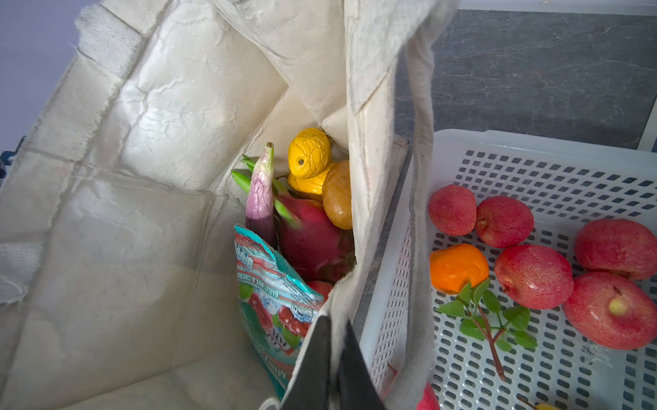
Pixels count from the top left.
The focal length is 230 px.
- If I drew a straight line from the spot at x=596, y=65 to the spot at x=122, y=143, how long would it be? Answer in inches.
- Estimated: 22.1 inches.
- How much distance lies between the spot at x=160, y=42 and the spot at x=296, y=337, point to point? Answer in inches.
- About 9.4 inches apart.
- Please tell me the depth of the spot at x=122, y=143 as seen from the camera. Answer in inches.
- 7.2 inches, roughly.
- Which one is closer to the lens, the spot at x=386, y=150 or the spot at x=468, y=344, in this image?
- It looks like the spot at x=386, y=150 is nearer.
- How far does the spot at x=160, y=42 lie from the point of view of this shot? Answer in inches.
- That's 6.1 inches.
